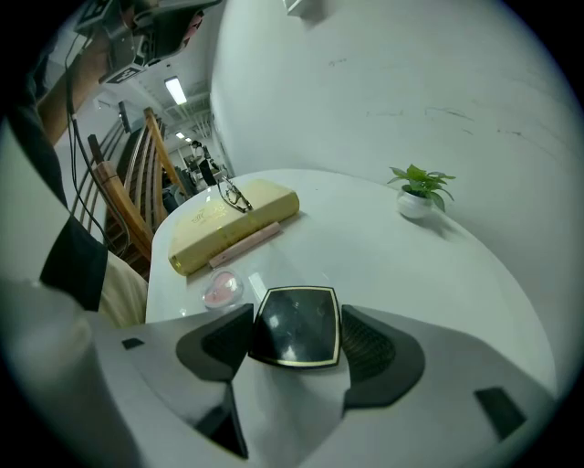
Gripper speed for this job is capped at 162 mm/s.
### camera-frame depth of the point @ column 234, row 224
201 mm

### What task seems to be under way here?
The gripper seems to be picking up or placing a dark square case.

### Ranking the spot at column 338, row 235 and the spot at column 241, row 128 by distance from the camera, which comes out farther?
The spot at column 241, row 128

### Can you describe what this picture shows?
A wrist or hand-held camera view shows a gripper with a dark, gold-edged square item between its jaws, over a white table with several objects and a plant.

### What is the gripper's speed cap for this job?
162 mm/s

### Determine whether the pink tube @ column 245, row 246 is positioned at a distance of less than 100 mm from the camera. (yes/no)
No

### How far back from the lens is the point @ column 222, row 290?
163 mm

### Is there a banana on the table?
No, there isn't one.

